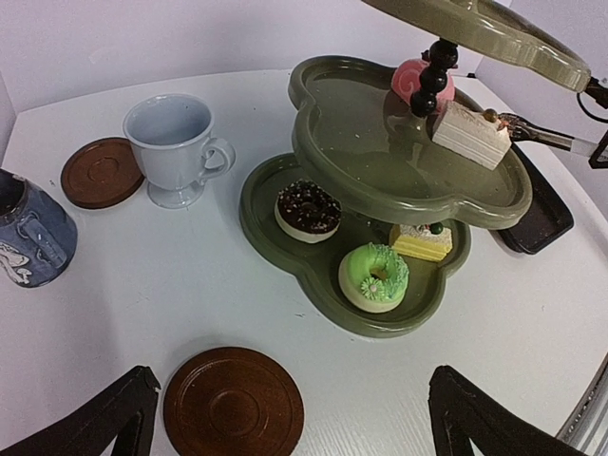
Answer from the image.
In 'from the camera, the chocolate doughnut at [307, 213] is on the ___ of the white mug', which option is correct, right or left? right
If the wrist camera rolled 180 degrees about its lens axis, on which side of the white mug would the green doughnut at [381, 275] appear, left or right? left
